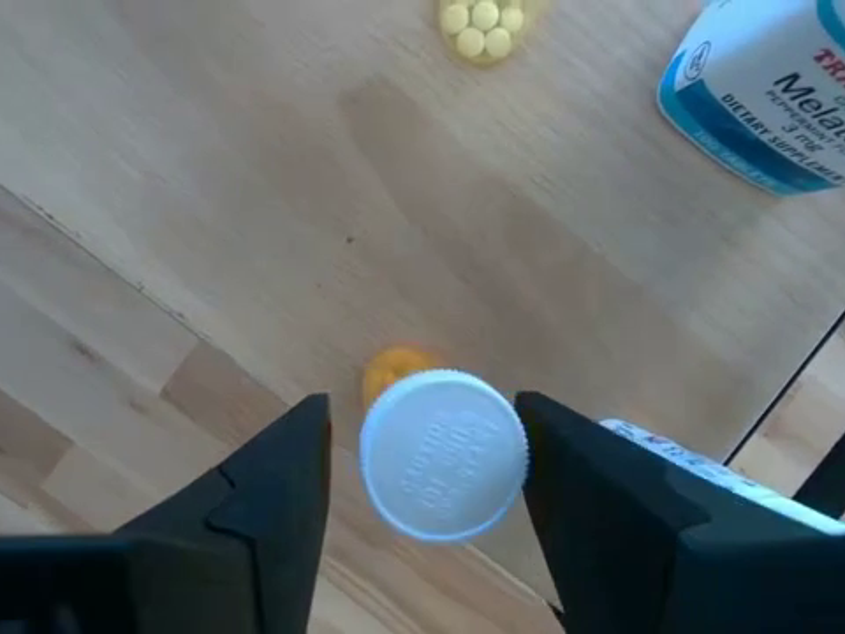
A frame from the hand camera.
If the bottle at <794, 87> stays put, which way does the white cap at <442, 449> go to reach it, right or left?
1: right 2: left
1

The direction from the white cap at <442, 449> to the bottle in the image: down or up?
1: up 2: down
1

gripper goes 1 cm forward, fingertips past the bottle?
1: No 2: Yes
1

